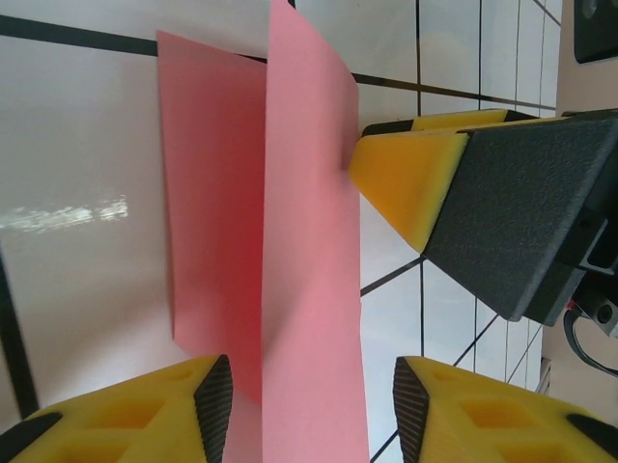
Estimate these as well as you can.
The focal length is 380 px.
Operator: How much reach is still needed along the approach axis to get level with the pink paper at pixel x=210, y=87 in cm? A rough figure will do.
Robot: 5
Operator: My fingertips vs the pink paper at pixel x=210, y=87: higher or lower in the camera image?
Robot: lower
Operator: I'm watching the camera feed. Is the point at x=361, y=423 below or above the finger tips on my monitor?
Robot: below
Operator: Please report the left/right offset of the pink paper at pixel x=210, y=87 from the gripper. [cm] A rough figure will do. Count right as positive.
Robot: -3
